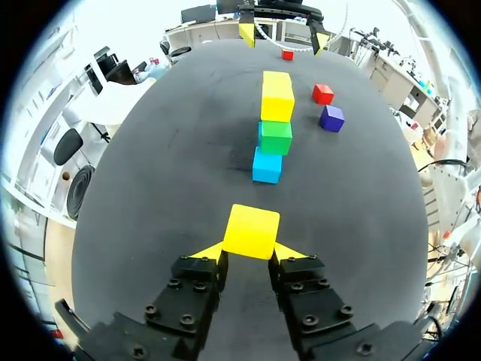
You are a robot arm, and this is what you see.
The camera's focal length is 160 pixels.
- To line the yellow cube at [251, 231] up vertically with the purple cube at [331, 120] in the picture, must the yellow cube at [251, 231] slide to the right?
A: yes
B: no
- A
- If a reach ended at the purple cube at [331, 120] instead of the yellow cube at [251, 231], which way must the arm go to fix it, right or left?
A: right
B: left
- B
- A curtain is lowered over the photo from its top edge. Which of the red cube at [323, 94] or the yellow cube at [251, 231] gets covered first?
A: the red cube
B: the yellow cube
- A
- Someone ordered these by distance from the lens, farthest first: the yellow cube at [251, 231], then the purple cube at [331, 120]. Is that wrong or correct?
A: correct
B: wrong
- B
